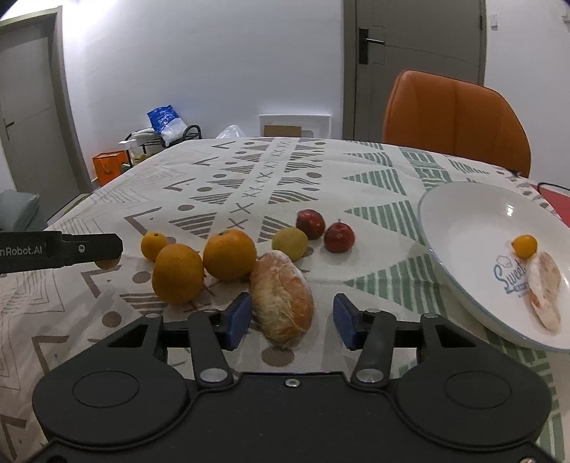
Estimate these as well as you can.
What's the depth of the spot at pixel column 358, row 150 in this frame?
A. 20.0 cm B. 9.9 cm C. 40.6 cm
C
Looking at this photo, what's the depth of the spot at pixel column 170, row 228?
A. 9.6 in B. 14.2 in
A
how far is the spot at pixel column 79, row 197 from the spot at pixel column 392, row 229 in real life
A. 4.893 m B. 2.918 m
B
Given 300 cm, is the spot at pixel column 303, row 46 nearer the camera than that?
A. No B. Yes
B
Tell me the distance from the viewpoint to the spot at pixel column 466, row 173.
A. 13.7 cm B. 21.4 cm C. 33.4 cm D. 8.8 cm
C
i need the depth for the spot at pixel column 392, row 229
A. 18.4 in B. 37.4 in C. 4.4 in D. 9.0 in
D
